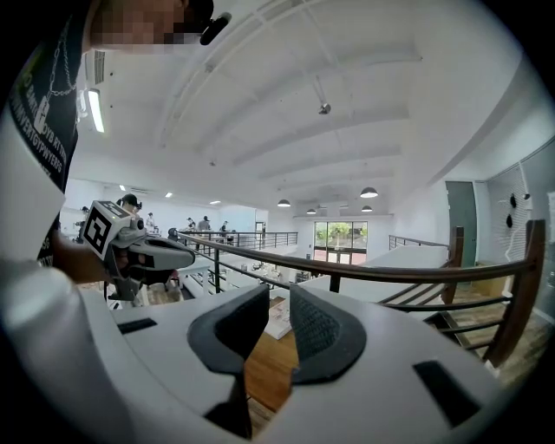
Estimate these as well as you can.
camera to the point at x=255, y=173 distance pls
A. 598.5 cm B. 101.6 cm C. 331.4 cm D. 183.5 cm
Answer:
A
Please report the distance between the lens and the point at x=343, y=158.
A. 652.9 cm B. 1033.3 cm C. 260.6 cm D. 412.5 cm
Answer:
D
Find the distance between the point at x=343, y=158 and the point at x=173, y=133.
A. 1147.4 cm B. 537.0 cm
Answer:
B
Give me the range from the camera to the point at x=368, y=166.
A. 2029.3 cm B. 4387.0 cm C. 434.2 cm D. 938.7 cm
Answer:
C
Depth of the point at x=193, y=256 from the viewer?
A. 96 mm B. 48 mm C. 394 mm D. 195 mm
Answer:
D
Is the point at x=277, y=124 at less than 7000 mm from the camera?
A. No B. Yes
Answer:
B
